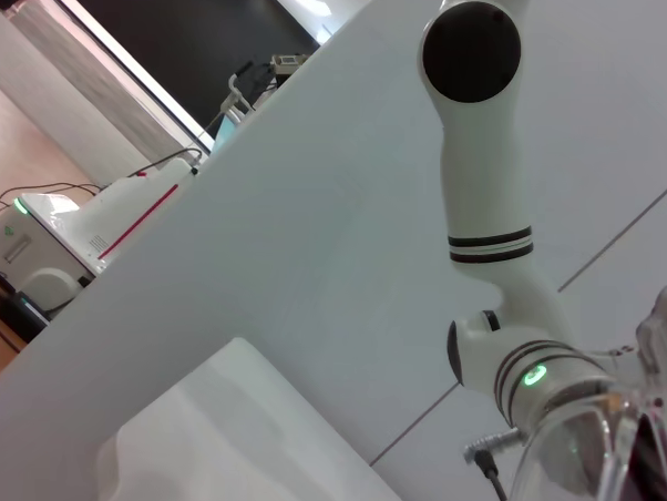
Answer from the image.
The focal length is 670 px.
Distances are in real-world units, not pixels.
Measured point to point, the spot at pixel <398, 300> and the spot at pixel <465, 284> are 0.077 metres apart.
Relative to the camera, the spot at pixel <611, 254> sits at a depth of 0.726 metres.
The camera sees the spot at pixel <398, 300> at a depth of 0.753 metres.
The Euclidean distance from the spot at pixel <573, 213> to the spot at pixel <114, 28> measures 4.106 metres.
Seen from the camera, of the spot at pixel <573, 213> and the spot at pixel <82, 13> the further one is the spot at pixel <82, 13>.
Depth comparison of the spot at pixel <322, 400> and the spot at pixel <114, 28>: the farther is the spot at pixel <114, 28>.
